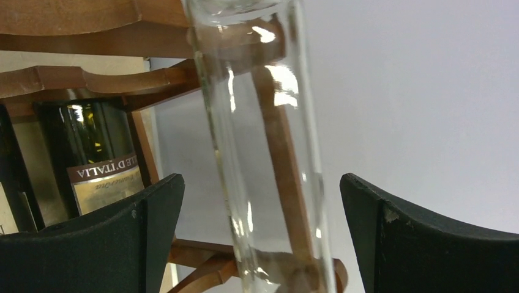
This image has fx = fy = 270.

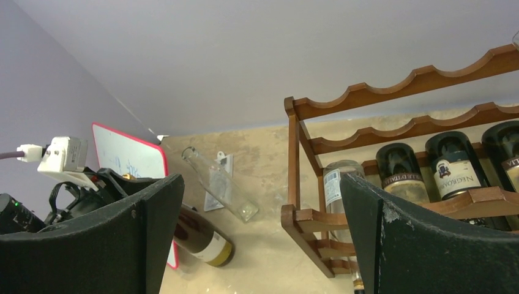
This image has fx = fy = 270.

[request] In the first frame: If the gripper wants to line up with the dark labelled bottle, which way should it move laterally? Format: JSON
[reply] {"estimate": "left"}
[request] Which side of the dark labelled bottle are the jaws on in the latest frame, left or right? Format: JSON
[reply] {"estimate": "left"}
